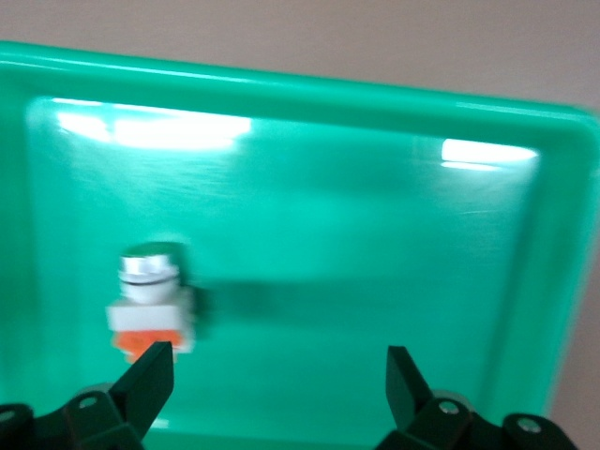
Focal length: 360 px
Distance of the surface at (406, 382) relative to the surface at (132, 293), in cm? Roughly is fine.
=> 15 cm
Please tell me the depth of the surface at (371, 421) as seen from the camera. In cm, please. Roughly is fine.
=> 25 cm
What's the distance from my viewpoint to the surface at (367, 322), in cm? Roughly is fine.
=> 23 cm
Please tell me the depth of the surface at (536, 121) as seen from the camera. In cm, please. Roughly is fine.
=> 18 cm
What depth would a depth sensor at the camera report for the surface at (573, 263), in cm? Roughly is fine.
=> 20 cm
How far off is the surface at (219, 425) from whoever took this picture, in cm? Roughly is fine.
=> 25 cm
